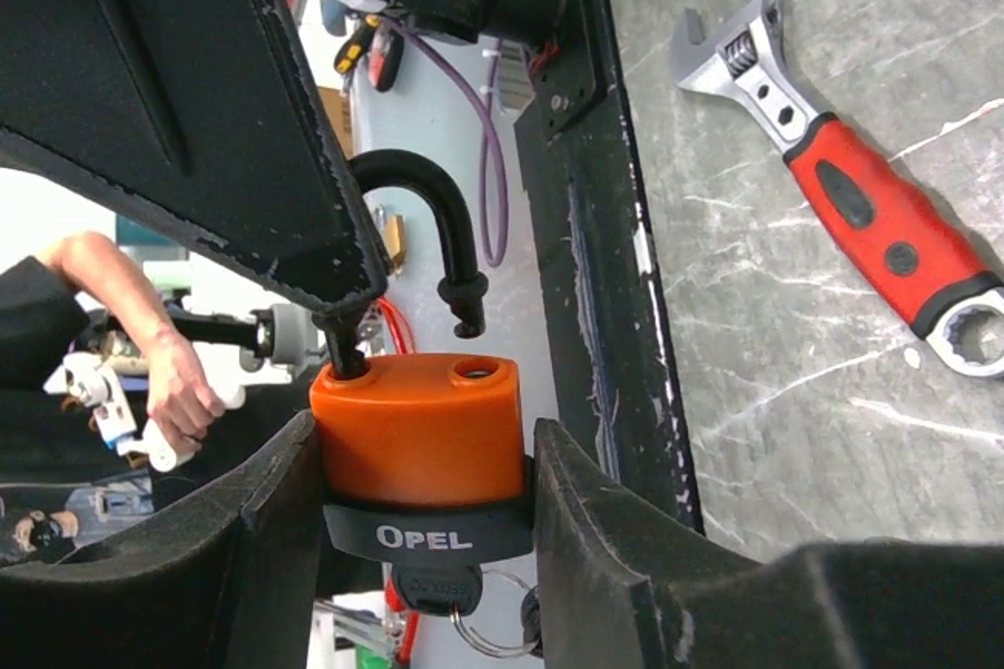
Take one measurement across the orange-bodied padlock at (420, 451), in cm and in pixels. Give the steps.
Physical size ~ 4.3 cm
Edges: (411, 355), (432, 567)
Size in pixels = sqrt((432 - 411)**2 + (567 - 355)**2) = 213 px
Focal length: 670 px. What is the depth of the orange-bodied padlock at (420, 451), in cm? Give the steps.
Depth = focal length * physical size / size in pixels = 670 * 4.3 / 213 = 13.5 cm
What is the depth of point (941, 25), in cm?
26.7
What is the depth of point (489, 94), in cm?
60.7
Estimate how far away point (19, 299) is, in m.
1.01
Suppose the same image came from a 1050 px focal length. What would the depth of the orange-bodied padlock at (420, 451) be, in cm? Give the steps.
Depth = focal length * physical size / size in pixels = 1050 * 4.3 / 213 = 21.2 cm
